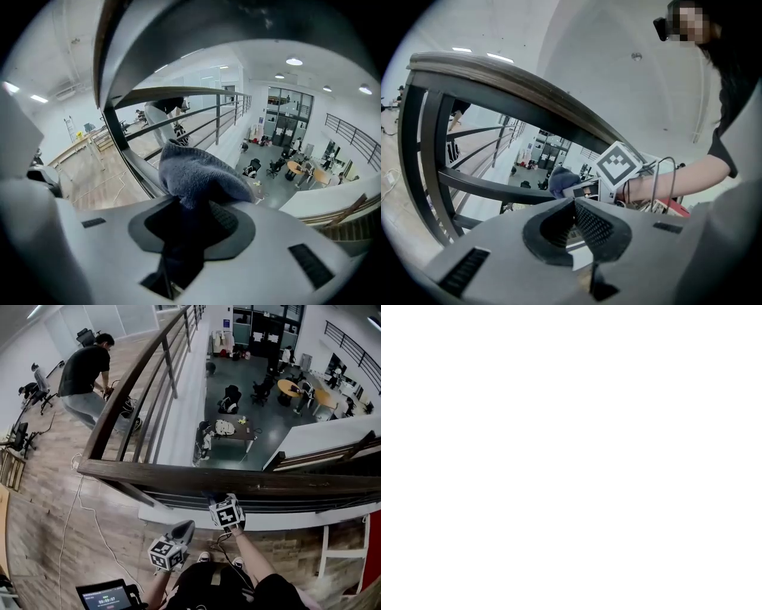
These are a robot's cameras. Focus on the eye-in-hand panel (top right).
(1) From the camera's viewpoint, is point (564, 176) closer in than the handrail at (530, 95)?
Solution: No.
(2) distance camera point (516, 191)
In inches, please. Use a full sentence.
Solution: From the lens, point (516, 191) is about 7.9 inches away.
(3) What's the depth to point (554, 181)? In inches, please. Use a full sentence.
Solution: In this image, the depth of point (554, 181) is roughly 8.9 inches.
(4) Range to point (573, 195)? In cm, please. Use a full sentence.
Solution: From where the picture was taken, point (573, 195) is about 20.7 centimeters away.
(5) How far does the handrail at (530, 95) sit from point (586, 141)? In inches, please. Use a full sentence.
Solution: A straight line from point (586, 141) to the handrail at (530, 95) would be 6.4 inches long.
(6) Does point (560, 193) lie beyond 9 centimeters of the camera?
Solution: Yes.
